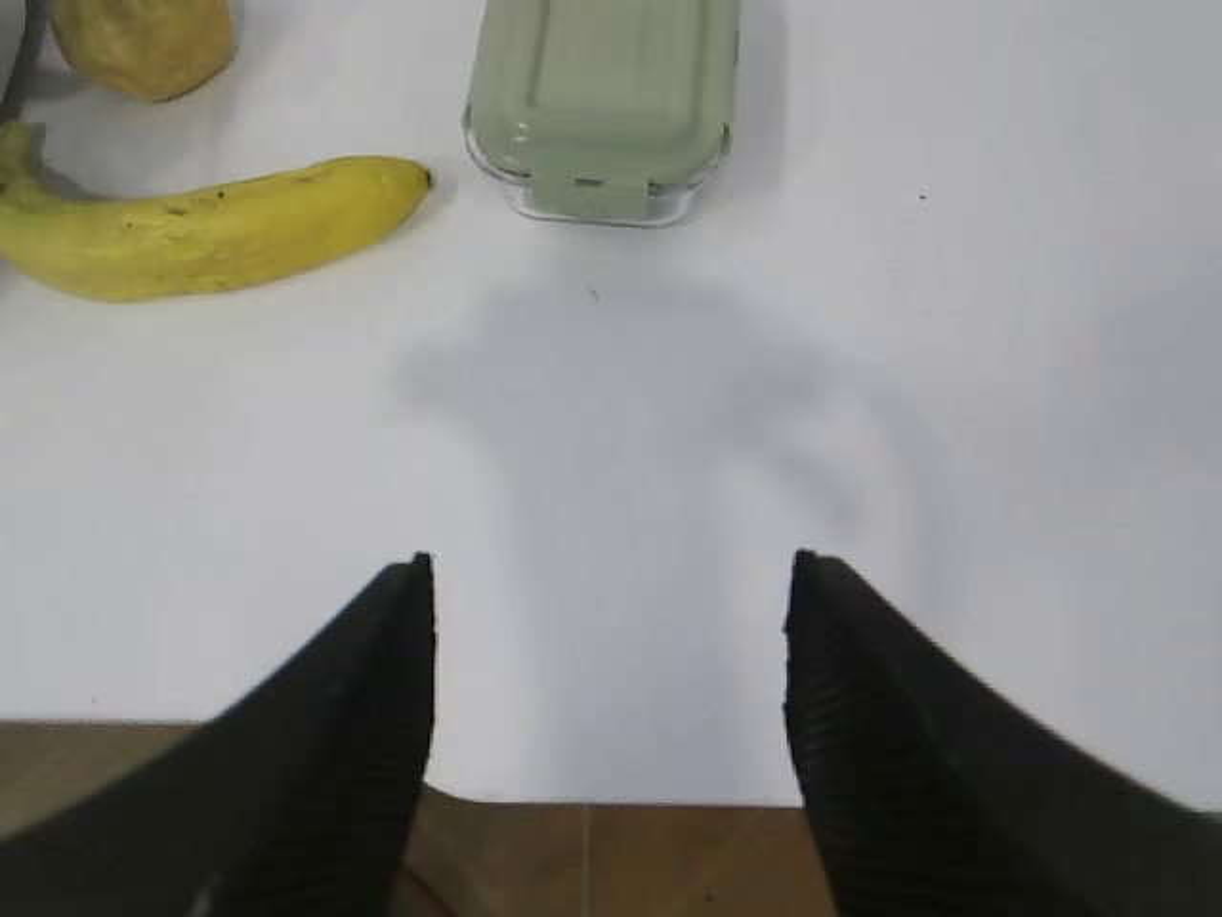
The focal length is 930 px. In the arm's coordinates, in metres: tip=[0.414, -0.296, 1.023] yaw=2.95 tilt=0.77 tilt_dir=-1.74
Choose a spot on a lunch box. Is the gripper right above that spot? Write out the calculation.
Lunch box: at (606, 100)
Going straight down, the gripper lands at: (606, 711)
Gap right in the image ≈ 0.002 m
Gap up in the image ≈ 0.220 m
Image right, in the arm's axes = (cos(yaw), sin(yaw)) = (cos(2.95), sin(2.95)) = (-0.982, 0.190)
Image up, in the arm's axes = (-sin(yaw), cos(yaw)) = (-0.190, -0.982)
Move = gap right × image right + gap up × image up = 0.002 × (-0.982, 0.190) + 0.220 × (-0.190, -0.982) = (-0.044, -0.216) m
New position = tip + move = (0.414, -0.296) + (-0.044, -0.216) = (0.370, -0.512) m
Distance to move = √((-0.044)² + (-0.216)²) = 0.220 m
Lined up (within 0.02 m)? 0.220 ≥ 0.02, so no
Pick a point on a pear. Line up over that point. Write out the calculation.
Pear: at (144, 42)
Going straight down, the gripper lands at: (606, 711)
Gap right in the image ≈ -0.194 m
Gap up in the image ≈ 0.274 m
Image right, in the arm's axes = (cos(yaw), sin(yaw)) = (cos(2.95), sin(2.95)) = (-0.982, 0.190)
Image up, in the arm's axes = (-sin(yaw), cos(yaw)) = (-0.190, -0.982)
Move = gap right × image right + gap up × image up = -0.194 × (-0.982, 0.190) + 0.274 × (-0.190, -0.982) = (0.138, -0.306) m
New position = tip + move = (0.414, -0.296) + (0.138, -0.306) = (0.552, -0.602) m
Distance to move = √(0.138² + (-0.306)²) = 0.336 m
Lined up already (within 0.02 m)? 0.336 ≥ 0.02, so no
